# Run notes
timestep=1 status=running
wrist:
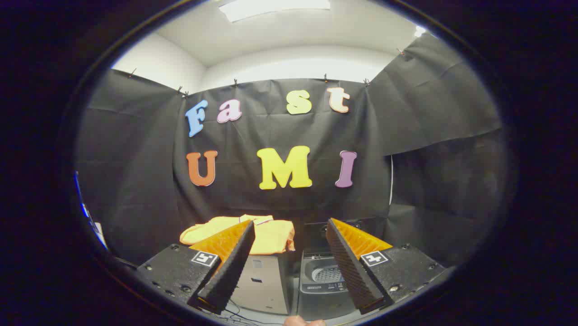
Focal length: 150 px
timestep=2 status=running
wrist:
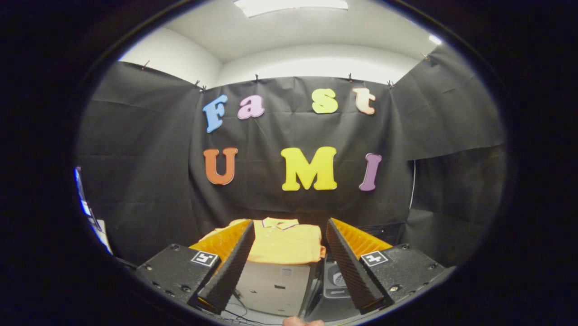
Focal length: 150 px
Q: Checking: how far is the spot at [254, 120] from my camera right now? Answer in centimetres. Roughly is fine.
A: about 101 centimeters
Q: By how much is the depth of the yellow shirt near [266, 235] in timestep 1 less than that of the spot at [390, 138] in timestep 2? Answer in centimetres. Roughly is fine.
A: 39 centimeters
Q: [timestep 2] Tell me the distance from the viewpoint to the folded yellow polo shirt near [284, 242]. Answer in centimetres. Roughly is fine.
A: about 43 centimeters
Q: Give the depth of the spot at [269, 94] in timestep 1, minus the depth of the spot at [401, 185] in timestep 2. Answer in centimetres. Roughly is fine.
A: 20 centimeters
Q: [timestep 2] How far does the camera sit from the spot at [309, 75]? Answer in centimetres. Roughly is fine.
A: about 99 centimeters
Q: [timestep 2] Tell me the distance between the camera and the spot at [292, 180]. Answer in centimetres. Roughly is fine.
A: about 98 centimeters
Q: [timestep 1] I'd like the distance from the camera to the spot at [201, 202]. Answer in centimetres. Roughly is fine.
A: about 105 centimeters
